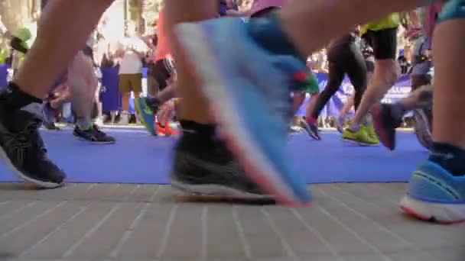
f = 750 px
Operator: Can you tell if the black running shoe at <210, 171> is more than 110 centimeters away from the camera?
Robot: Yes.
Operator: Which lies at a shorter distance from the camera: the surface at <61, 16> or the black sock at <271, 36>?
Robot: Pretty sure it's the black sock at <271, 36>.
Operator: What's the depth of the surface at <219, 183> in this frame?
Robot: The surface at <219, 183> sits about 162.6 centimeters away.
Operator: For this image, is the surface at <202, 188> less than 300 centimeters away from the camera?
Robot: Yes.
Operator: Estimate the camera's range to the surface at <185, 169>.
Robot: About 164.9 centimeters from the camera.
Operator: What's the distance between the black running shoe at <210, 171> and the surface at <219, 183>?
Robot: It comes to 3.4 centimeters.
